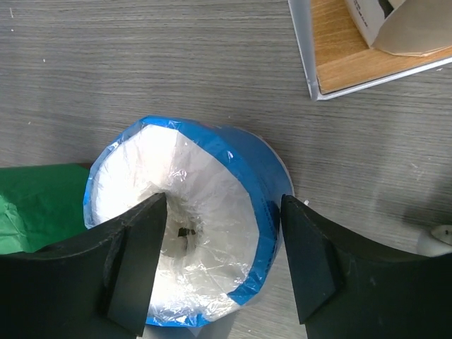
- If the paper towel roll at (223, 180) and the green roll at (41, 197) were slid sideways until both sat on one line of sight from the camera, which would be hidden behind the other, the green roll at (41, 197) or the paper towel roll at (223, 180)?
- The green roll
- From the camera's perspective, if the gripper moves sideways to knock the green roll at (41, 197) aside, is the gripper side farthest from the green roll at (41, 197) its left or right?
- Right
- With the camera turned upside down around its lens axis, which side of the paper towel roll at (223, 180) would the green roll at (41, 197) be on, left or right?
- Right
